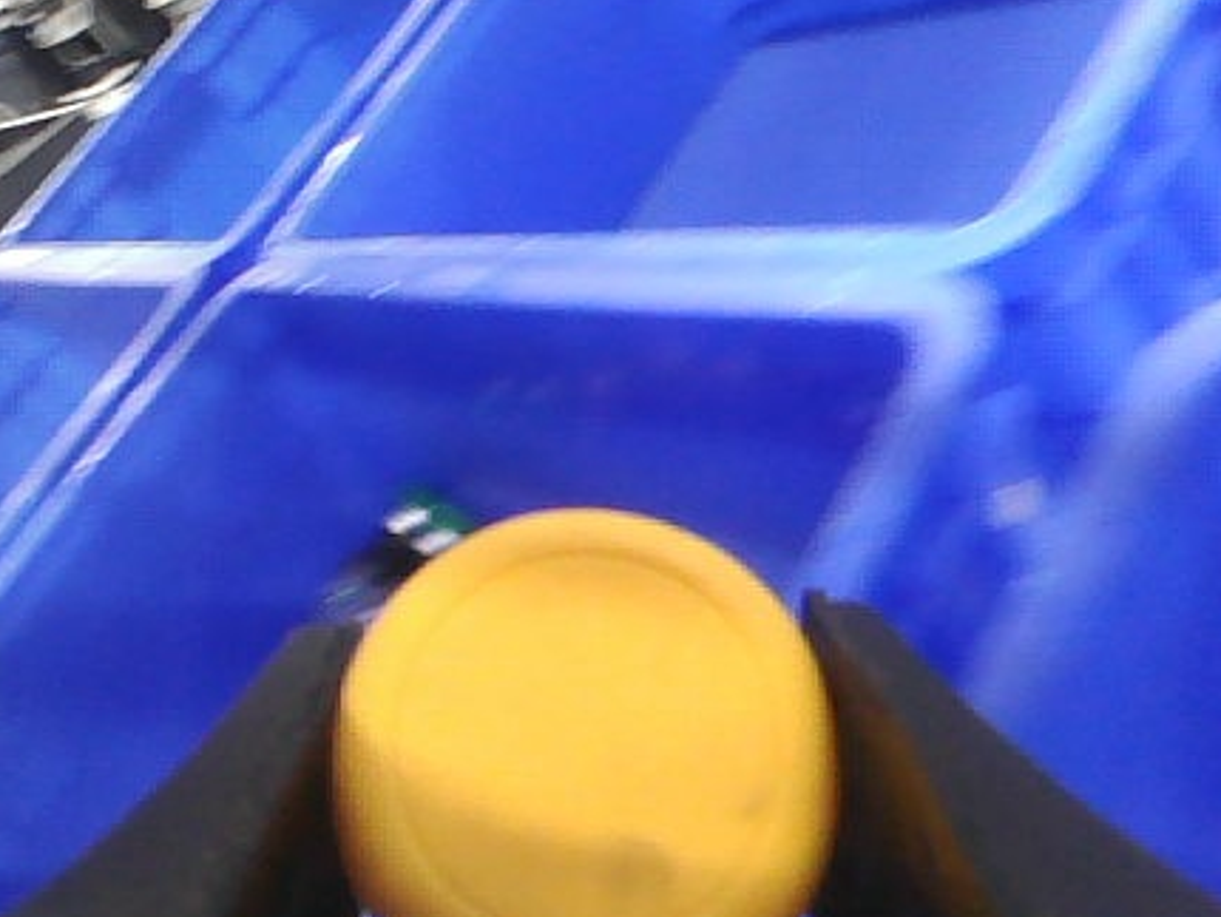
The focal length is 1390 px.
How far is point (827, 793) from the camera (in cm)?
10.1
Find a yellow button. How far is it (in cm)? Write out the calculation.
Location: (586, 779)
Endpoints: (336, 772), (833, 772)
Size in the image = 833 - 336 = 497 px
Real size ≈ 3.6 cm
Depth = focal length × real size / size in the image = 1390 × 3.6 / 497 = 10.1 cm
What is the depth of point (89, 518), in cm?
61.2
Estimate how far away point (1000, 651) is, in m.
0.269
